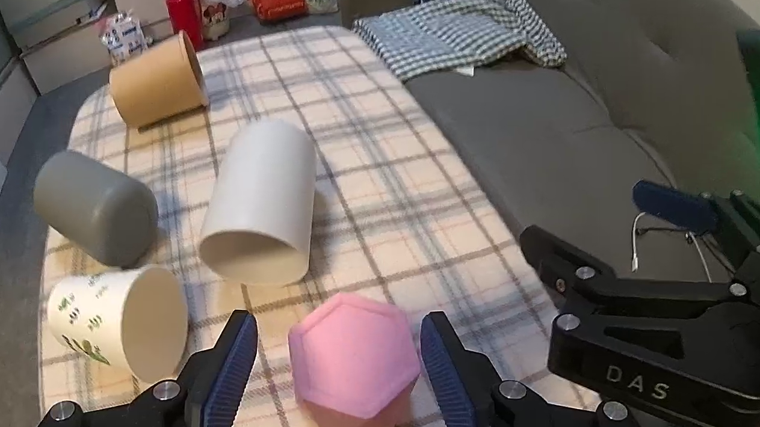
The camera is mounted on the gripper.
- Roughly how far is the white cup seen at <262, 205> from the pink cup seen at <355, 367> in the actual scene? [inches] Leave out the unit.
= 4.5
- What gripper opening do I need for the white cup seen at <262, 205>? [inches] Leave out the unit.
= 2.6
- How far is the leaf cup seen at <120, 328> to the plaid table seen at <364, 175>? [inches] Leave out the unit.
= 8.7
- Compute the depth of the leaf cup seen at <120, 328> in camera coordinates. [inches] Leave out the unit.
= 6.5
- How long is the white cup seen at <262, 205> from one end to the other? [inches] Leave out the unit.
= 4.7
